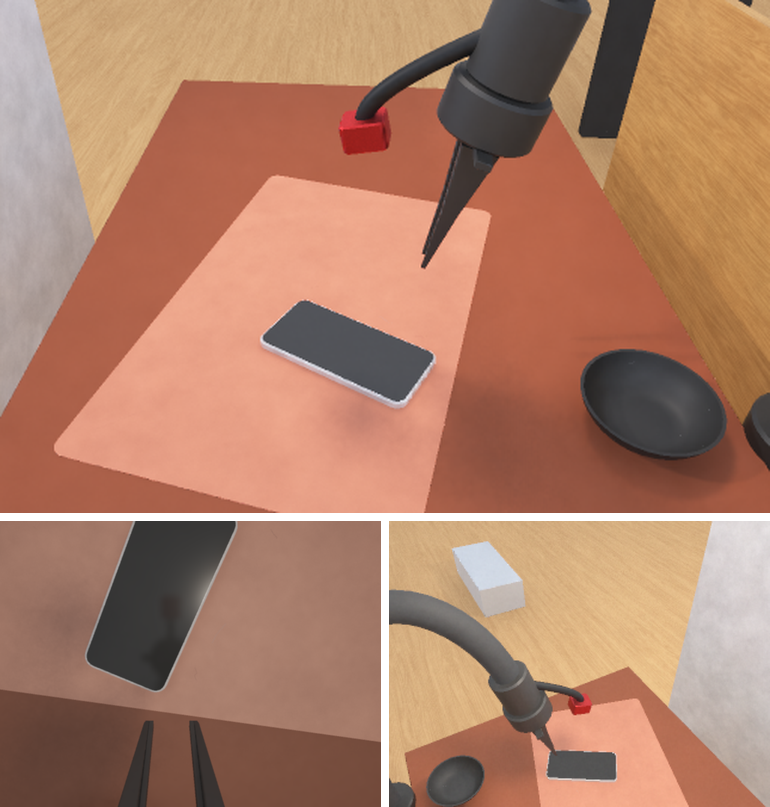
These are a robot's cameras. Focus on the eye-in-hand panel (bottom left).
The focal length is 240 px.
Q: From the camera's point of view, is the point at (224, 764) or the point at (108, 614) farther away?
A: point at (224, 764)
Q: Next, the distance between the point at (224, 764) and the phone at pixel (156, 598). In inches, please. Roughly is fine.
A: 7
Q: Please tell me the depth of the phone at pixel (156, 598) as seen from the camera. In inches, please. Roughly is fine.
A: 8
